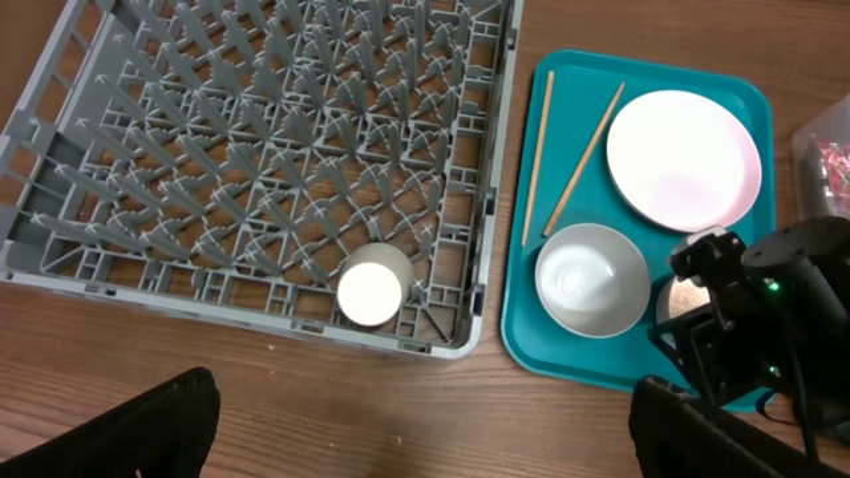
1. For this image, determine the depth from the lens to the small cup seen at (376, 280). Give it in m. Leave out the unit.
0.374
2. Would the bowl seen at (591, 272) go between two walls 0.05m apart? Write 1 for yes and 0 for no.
0
